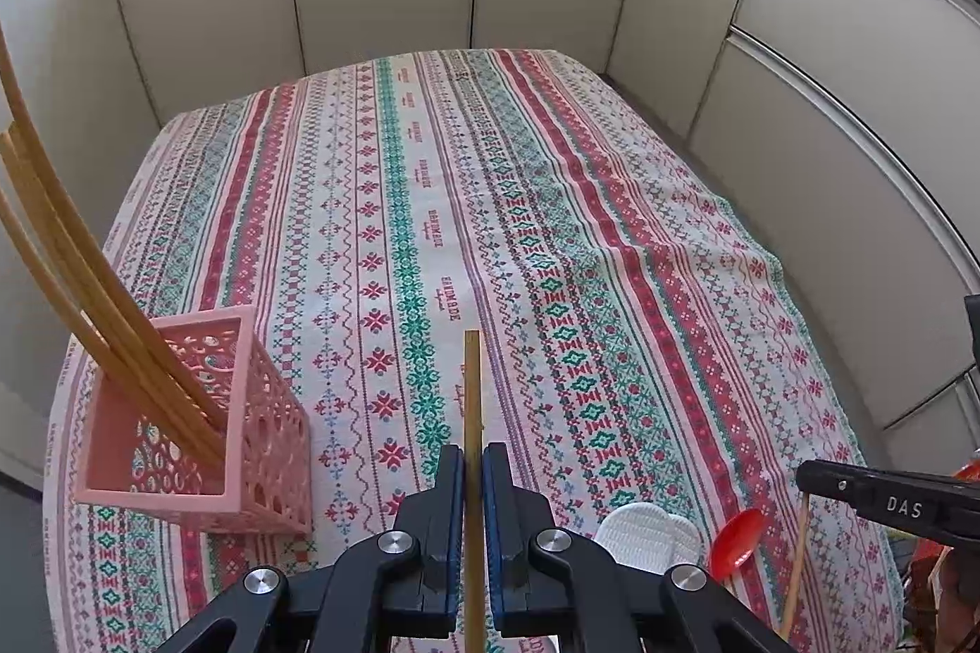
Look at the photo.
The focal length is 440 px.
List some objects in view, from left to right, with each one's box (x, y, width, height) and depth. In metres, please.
- pink plastic basket: [73, 306, 238, 229]; 0.147 m
- red spoon: [708, 508, 59, 75]; 0.203 m

